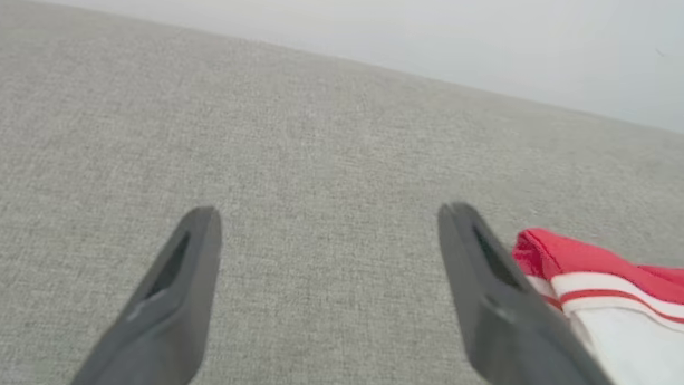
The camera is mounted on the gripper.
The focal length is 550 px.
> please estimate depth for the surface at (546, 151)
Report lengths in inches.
roughly 14.3 in
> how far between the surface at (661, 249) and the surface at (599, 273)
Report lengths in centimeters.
roughly 9.2 cm
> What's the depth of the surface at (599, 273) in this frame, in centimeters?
roughly 23.8 cm
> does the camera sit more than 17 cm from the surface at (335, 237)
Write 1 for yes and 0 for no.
1
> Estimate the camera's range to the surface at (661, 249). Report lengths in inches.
roughly 11.9 in
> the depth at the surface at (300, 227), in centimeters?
roughly 25.8 cm
